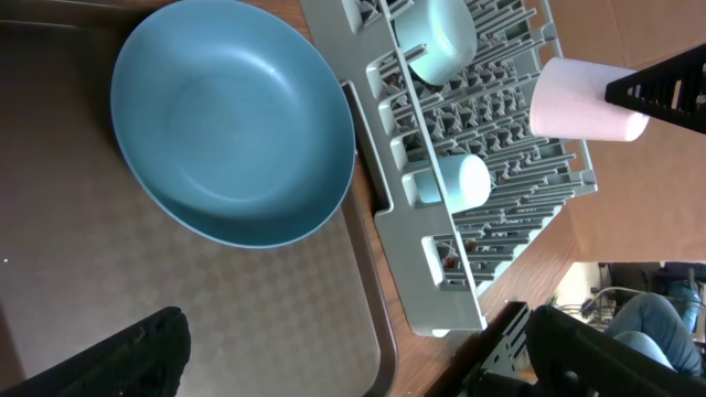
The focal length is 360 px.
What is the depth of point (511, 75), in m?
0.70
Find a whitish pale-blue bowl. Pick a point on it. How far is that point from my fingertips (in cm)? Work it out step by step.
Where the fingertips would meet: at (352, 325), depth: about 9.5 cm
Whitish pale-blue bowl: at (234, 122), depth: about 32.2 cm
Forward = object depth - fingertip depth = 32.2 - 9.5 = 22.7 cm
Right of the fingertips: about -10.8 cm
Down from the fingertips: about -10.2 cm
Straight-line distance = sqrt(forward^2 + right^2 + down^2) = sqrt(22.7^2 + (-10.8)^2 + (-10.2)^2) = 27.1 cm
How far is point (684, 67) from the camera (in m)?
0.25
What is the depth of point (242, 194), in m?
0.32
